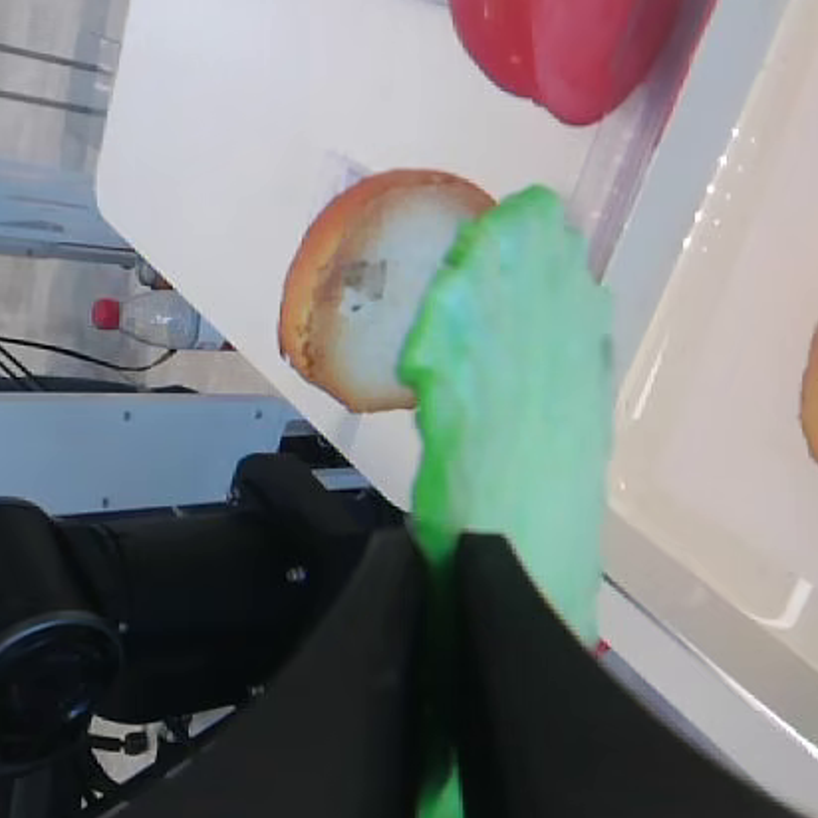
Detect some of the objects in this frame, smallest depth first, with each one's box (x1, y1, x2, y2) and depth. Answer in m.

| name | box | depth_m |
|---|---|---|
| round bread bun | [278, 171, 494, 413] | 0.334 |
| red plastic object | [91, 298, 123, 332] | 1.014 |
| clear plastic bottle | [91, 290, 230, 349] | 1.049 |

